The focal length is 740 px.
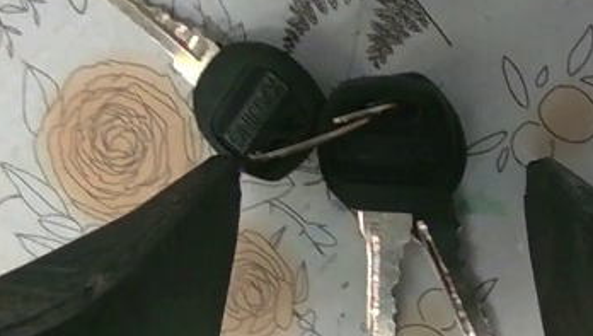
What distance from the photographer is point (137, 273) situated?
0.10m

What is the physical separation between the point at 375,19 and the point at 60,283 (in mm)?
86

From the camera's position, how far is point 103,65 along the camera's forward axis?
16.9 centimetres

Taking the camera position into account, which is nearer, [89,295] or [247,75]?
[89,295]

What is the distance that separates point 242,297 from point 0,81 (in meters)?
0.07

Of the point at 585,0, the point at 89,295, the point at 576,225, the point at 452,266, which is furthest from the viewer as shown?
the point at 452,266

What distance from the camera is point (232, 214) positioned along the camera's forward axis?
14.8 cm

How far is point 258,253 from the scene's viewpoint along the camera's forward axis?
0.17m

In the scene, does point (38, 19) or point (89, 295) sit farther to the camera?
point (38, 19)

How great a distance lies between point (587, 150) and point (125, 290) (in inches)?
3.81

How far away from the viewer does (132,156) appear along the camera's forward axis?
173mm

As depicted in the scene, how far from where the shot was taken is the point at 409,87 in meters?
0.14

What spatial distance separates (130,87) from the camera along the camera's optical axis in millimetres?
169

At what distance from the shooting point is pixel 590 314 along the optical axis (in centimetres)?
10.2

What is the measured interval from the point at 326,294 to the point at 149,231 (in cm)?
6.9

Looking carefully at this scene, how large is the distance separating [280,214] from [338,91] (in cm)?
3.2

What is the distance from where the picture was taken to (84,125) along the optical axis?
17.4 cm

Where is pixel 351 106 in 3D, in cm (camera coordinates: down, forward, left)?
(-1.2, 14.7, -1.1)

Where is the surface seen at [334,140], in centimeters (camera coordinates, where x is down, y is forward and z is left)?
(-0.6, 14.8, -0.8)

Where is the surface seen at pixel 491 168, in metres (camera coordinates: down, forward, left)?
(0.000, 0.151, -0.041)

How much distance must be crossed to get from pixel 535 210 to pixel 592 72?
0.03 metres

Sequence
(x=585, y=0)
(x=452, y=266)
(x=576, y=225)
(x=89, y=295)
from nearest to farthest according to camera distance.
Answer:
(x=89, y=295) < (x=576, y=225) < (x=585, y=0) < (x=452, y=266)

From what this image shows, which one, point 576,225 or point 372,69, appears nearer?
point 576,225
